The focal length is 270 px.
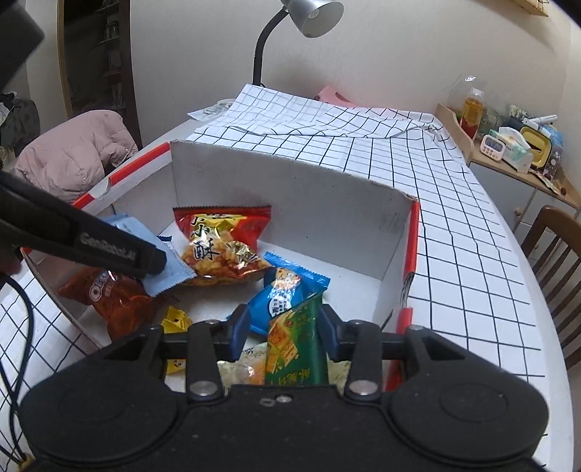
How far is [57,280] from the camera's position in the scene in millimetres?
174

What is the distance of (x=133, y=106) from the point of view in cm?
209.8

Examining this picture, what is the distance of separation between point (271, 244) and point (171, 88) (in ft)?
3.297

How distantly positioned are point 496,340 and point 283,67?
0.994 m

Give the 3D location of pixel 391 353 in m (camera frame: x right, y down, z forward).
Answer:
(0.040, 0.040, 0.090)

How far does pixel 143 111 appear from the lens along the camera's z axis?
3.287 ft

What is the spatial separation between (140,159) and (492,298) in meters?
0.452

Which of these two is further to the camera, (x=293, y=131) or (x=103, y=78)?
(x=103, y=78)

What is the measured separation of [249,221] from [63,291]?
0.194 meters

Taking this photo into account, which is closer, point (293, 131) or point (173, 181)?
point (173, 181)

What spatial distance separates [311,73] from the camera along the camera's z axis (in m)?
0.820

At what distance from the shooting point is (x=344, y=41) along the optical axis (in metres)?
0.714

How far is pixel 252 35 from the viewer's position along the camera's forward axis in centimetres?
73.9

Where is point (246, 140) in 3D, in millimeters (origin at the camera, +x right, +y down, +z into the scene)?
(-85, -233, 556)

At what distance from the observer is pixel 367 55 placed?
73.0cm

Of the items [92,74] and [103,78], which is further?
[103,78]

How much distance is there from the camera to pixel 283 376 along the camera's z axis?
0.500 ft
